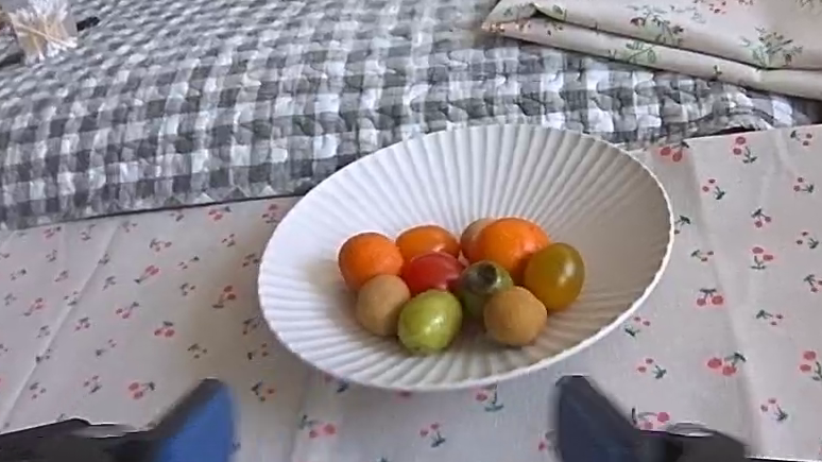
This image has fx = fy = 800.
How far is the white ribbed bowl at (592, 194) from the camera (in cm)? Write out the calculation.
True size ≈ 21.5 cm
Edges: (263, 310), (668, 204)
Size in pixels = √((668 − 263)² + (310 − 204)²) = 419 px
Depth = focal length × true size ÷ size in pixels = 800 × 21.5 ÷ 419 = 41.1 cm
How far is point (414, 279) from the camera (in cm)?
40.0
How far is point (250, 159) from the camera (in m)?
0.558
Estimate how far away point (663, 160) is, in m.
0.462
